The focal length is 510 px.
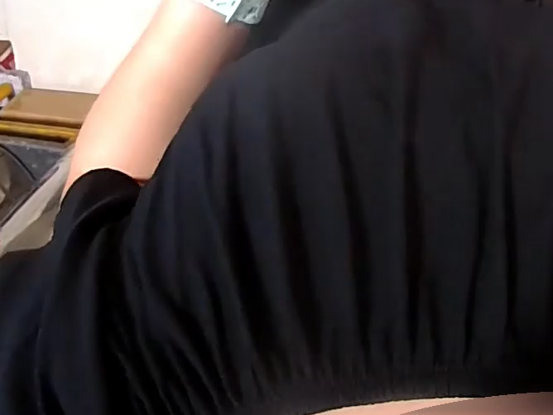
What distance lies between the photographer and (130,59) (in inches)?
13.43

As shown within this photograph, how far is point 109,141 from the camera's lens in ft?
1.174

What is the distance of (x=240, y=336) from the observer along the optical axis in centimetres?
17.6

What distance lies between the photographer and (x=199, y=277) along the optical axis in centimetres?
19.2

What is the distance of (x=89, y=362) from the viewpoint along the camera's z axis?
0.579 feet

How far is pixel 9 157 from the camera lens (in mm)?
1167

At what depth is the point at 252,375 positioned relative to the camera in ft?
0.560

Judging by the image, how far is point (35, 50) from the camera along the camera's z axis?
1413 millimetres

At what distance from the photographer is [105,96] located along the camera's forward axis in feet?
1.174
